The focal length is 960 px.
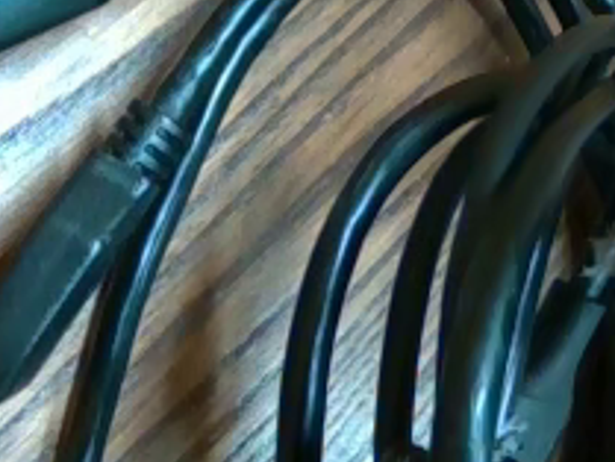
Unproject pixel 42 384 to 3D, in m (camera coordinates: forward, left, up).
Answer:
(0.126, 0.032, -0.018)

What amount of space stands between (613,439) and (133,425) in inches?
2.96

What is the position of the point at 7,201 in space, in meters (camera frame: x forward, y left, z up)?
(0.123, 0.035, 0.004)

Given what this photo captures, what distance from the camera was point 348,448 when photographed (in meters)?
0.146

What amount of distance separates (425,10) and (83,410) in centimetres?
7.7

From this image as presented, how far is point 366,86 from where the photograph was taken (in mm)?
145

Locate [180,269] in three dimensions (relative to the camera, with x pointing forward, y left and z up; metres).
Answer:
(0.133, 0.016, -0.005)

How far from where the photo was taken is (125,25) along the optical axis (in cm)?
12.8

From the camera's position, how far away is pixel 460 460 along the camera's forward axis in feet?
0.265

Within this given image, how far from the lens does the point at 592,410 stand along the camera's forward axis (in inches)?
6.24

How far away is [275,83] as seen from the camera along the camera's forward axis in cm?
13.8

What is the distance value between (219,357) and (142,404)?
12 mm

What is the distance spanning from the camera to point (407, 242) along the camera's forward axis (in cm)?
13.4

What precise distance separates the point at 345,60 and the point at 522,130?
1.86 inches

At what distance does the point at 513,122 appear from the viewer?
103mm

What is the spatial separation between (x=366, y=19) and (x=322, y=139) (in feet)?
0.066

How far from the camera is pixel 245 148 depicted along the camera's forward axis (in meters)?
0.137
